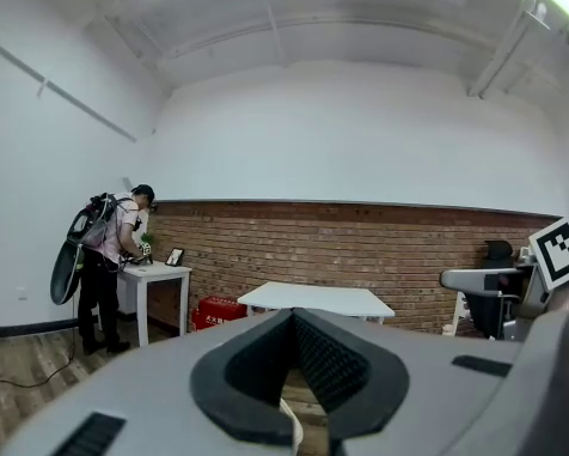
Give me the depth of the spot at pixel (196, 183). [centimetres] 162.7
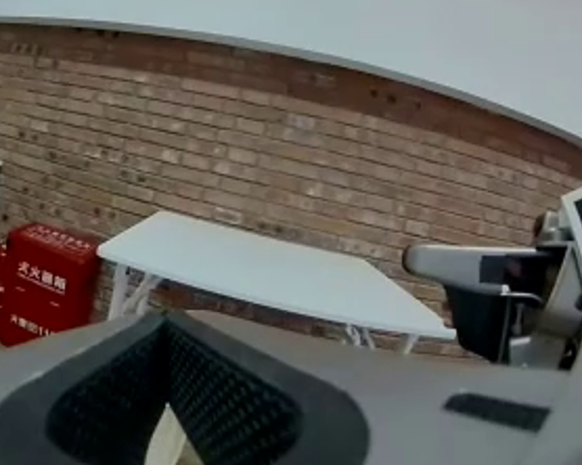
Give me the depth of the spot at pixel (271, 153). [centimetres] 118.7
